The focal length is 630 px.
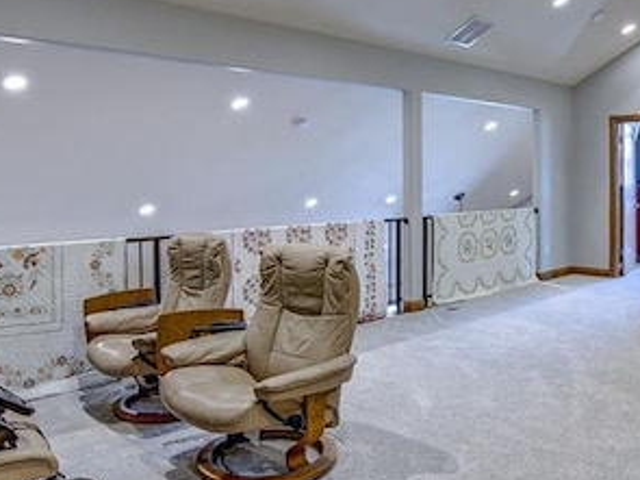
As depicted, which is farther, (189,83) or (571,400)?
(189,83)

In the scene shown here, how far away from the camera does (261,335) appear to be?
3.56 m

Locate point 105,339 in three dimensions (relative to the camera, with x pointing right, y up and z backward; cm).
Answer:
(-133, -61, -420)

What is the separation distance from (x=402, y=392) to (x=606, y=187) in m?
5.62

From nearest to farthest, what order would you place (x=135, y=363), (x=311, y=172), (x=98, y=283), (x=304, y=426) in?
(x=304, y=426) < (x=135, y=363) < (x=98, y=283) < (x=311, y=172)

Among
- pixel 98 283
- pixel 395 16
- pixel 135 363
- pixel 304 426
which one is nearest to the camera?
pixel 304 426

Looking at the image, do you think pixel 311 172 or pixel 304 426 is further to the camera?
pixel 311 172

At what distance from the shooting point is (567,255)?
872 centimetres

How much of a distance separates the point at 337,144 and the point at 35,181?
320cm

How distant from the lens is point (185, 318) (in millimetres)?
3775

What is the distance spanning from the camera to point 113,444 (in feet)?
12.0

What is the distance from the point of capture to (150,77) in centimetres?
551

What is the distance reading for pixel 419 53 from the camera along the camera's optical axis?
6.41 metres

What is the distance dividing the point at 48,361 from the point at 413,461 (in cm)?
264

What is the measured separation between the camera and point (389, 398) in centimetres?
412

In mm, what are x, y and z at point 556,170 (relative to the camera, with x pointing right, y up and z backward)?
(3294, 970, -8358)

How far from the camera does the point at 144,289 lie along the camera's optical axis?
15.4 ft

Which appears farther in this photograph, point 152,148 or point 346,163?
point 346,163

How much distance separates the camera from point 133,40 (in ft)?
14.9

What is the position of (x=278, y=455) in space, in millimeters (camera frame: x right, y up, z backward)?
(-194, -1106, -3430)

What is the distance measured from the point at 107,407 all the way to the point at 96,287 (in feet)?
2.92

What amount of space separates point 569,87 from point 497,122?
1131mm

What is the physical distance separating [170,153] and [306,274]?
3385 mm
